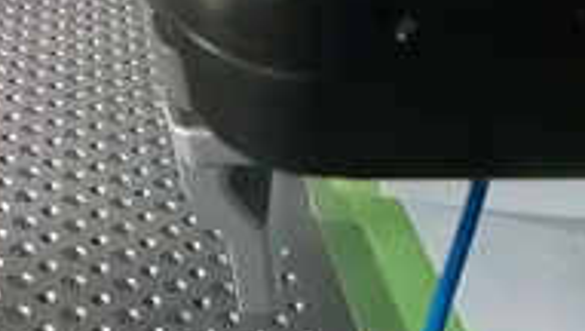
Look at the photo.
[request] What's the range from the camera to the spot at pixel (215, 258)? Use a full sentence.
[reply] From where the picture was taken, the spot at pixel (215, 258) is about 16.3 in away.
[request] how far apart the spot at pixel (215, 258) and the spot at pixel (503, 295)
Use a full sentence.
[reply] The spot at pixel (503, 295) lies at a distance from the spot at pixel (215, 258) of about 5.4 in.
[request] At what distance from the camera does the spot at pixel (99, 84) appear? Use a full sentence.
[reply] The spot at pixel (99, 84) is at a depth of 21.0 in.
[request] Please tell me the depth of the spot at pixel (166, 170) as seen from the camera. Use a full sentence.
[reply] The spot at pixel (166, 170) has a depth from the camera of 18.5 in.
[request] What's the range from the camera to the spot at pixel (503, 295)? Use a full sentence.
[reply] The camera depth at the spot at pixel (503, 295) is 17.0 in.
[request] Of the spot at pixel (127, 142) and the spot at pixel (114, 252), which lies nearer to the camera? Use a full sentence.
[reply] Of the spot at pixel (127, 142) and the spot at pixel (114, 252), nearest the camera position is the spot at pixel (114, 252).
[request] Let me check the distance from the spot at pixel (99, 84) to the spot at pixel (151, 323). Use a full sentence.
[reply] The actual distance between the spot at pixel (99, 84) and the spot at pixel (151, 323) is close to 8.0 in.
